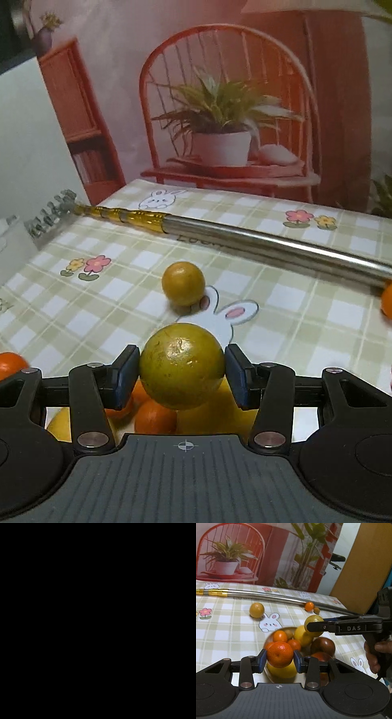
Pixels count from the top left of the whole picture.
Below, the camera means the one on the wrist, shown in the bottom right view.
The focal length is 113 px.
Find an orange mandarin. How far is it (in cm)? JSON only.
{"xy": [279, 654], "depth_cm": 12.7}
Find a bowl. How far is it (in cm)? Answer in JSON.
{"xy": [268, 638], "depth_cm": 24.8}
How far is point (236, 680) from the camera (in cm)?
18.1
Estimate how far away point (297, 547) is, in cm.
57.0
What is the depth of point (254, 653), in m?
0.238
